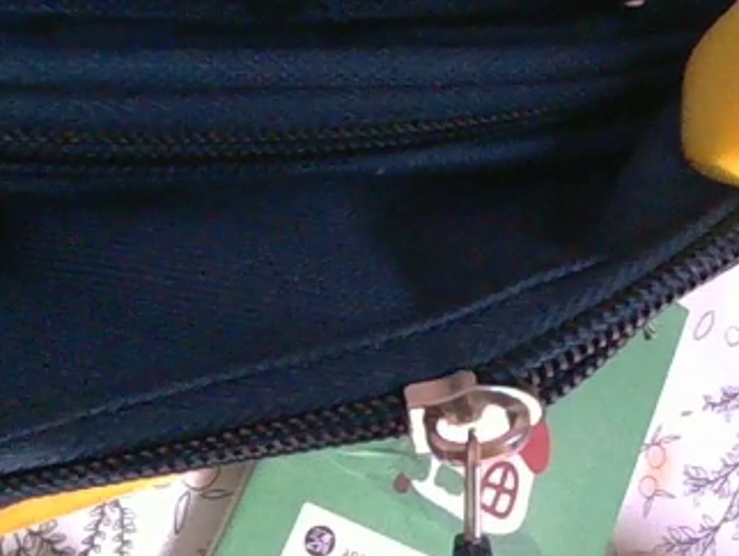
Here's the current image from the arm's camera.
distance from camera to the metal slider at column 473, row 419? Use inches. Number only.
3.6

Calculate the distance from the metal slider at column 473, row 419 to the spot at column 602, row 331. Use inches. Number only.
0.7

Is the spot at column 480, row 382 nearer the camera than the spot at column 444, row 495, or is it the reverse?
spot at column 480, row 382

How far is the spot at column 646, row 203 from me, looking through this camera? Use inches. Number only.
4.0

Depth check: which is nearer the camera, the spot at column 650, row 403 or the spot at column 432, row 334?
spot at column 432, row 334

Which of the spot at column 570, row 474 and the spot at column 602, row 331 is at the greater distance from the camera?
spot at column 570, row 474

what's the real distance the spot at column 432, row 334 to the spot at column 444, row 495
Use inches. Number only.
4.7

